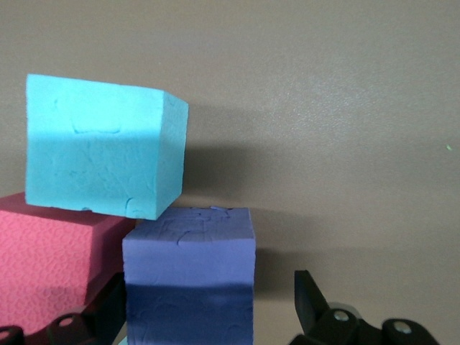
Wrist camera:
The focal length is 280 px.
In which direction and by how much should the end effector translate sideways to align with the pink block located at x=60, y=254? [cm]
left by 6.8
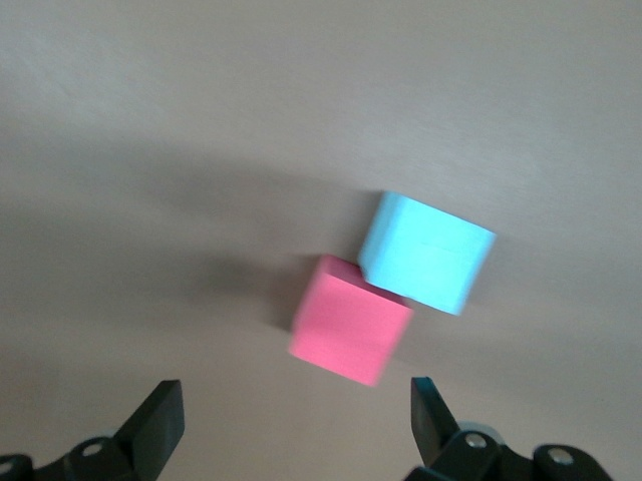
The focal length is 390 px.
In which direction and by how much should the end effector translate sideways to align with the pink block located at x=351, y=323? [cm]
right by 2.9
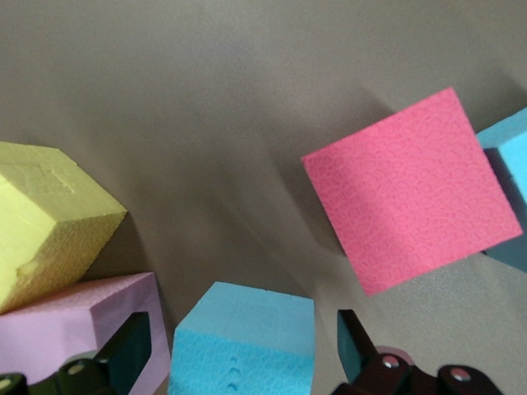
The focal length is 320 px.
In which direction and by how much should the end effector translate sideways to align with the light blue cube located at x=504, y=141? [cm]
right by 9.5
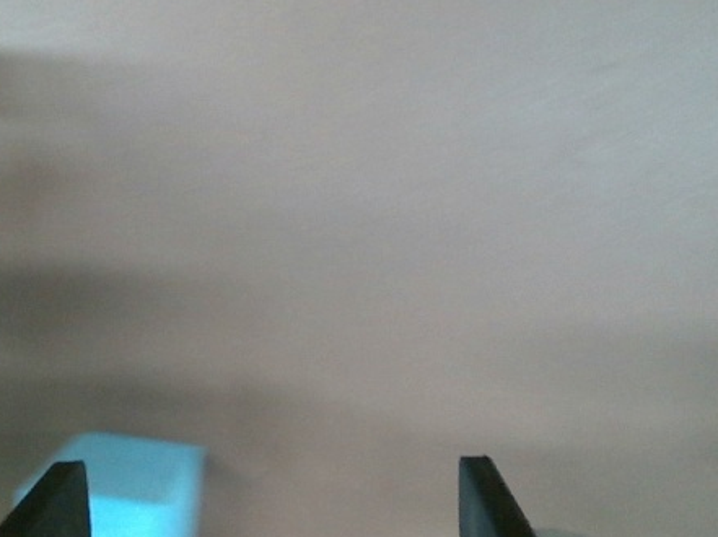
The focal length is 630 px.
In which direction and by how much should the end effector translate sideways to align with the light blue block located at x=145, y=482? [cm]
left by 6.3
